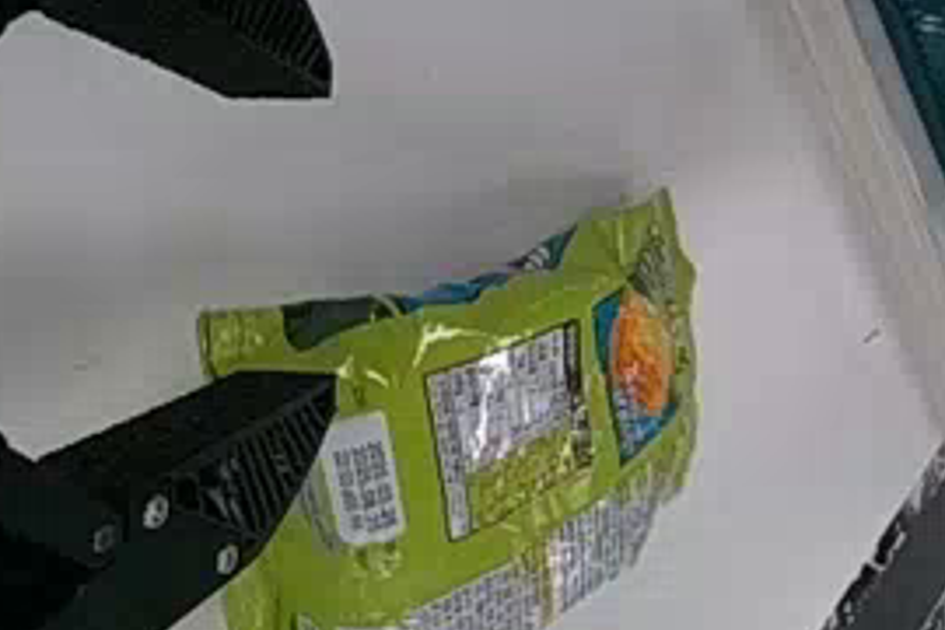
What depth would a depth sensor at the camera report for the snack bag? (in centimetres) -> 27.1 centimetres
Looking at this photo, what's the depth of the white label seen at column 358, row 456? (in centimetres) -> 24.2 centimetres
Is the white label seen at column 358, row 456 small enough across to fit a 4 centimetres opening? -> yes
